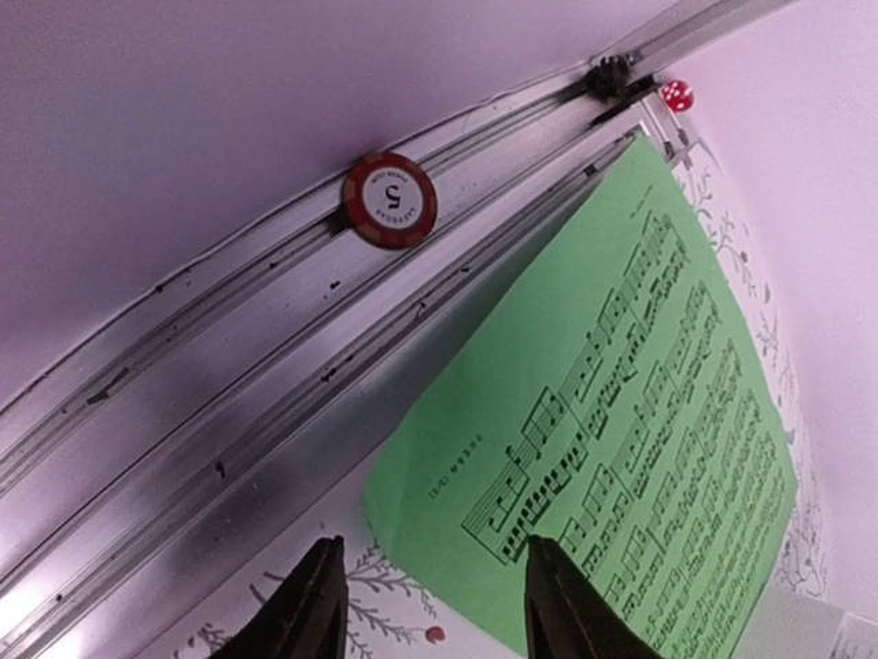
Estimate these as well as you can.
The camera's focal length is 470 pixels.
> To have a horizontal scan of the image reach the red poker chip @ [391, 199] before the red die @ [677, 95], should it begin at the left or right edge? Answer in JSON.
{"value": "left"}
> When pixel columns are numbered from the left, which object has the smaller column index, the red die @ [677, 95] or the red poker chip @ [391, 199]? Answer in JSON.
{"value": "the red poker chip"}
